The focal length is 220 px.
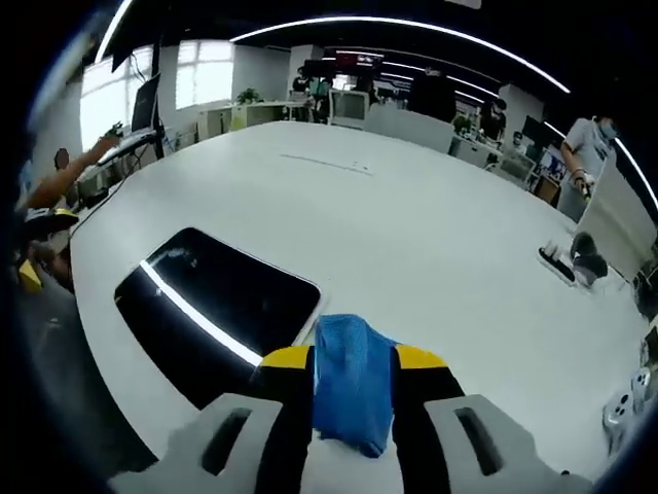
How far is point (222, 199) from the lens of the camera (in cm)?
32.6

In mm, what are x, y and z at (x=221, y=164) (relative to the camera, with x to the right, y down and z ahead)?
(-309, -220, 465)

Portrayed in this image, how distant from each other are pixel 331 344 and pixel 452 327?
0.128m

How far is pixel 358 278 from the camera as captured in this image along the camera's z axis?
0.226 meters

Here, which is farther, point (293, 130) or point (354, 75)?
point (354, 75)

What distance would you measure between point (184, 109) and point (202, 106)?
0.450 meters

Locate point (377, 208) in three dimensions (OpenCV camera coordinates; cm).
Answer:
(5.9, -6.7, 34.7)

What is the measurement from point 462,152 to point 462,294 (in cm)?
271.2

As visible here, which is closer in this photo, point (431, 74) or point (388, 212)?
point (388, 212)

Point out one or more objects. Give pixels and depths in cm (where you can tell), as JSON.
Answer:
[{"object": "mirror", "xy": [222, 309]}, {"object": "cloth", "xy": [352, 386], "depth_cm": 11.1}]

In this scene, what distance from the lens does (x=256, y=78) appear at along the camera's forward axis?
406.0 centimetres

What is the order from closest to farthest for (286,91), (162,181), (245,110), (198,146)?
(162,181) → (198,146) → (245,110) → (286,91)

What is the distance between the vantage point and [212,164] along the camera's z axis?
46.4 centimetres

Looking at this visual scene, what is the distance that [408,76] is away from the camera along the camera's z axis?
4.107 metres

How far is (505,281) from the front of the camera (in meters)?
0.244

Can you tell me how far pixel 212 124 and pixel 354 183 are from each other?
15.870 ft

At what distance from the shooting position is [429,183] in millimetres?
485

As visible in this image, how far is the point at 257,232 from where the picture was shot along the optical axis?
0.878 ft
